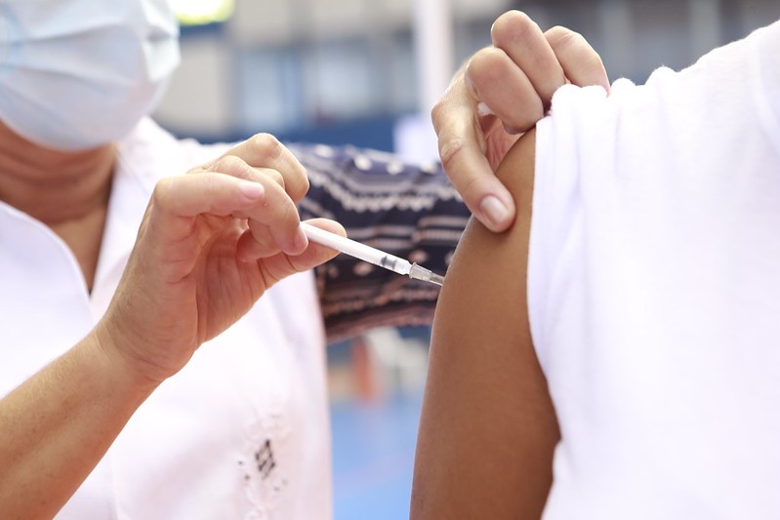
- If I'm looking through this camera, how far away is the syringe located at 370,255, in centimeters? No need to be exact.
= 60
